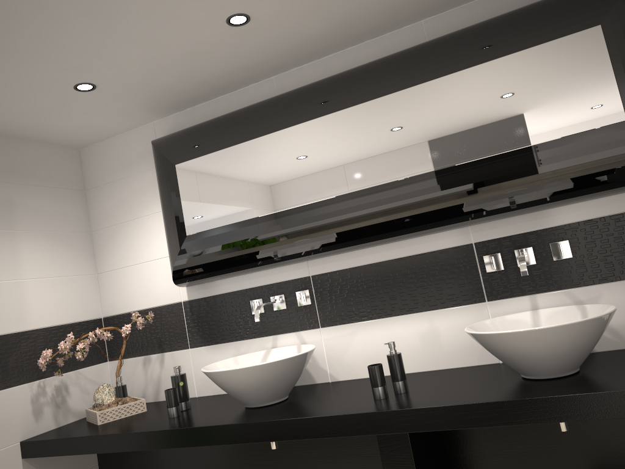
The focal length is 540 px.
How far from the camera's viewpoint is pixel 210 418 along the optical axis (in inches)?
97.0

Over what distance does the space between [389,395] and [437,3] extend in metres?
1.79

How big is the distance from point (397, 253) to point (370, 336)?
441 mm

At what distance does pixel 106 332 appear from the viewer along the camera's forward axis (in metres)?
3.03

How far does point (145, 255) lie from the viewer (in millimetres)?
3342

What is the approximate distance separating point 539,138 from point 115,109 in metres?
2.23

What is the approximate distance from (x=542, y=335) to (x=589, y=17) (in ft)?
4.14

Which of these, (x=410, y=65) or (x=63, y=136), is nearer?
(x=410, y=65)

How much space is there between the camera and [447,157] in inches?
92.2

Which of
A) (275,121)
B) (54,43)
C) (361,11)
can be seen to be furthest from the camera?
(275,121)

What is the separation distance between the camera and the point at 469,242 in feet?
8.33

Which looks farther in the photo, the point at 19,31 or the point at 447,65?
the point at 447,65

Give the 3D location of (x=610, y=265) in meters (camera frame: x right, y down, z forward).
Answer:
(1.26, 0.21, 2.30)

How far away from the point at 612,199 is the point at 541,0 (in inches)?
35.6

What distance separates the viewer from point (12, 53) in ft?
7.42

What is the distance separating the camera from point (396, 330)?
2.67 meters

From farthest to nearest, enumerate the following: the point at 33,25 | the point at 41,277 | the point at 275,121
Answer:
the point at 41,277, the point at 275,121, the point at 33,25

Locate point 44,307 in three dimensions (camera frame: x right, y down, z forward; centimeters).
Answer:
(-154, 52, 310)

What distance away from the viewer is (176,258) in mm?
2943

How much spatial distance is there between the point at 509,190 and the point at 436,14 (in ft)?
3.22

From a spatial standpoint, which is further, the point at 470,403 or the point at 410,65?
the point at 410,65

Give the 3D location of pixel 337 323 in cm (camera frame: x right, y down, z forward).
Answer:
(13, 55, 280)

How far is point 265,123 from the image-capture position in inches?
108
